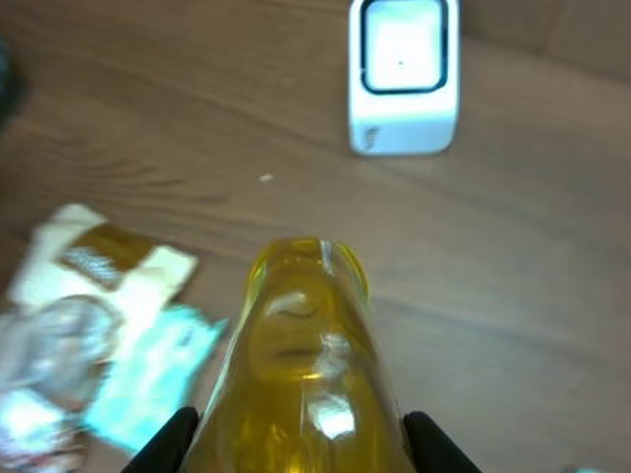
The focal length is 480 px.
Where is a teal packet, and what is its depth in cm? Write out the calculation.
Position in the image: (148, 382)
Opposite edges: (115, 445), (190, 307)
Span in the image = √((190 − 115)² + (445 − 307)²) = 157 px
Real span ≈ 12.4 cm
Distance = focal length × real span / span in the image = 480 × 12.4 / 157 = 37.9 cm
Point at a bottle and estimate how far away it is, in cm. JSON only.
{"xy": [297, 462], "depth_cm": 7.8}
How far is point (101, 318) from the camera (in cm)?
40.3
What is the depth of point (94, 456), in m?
0.403
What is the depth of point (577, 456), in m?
0.359
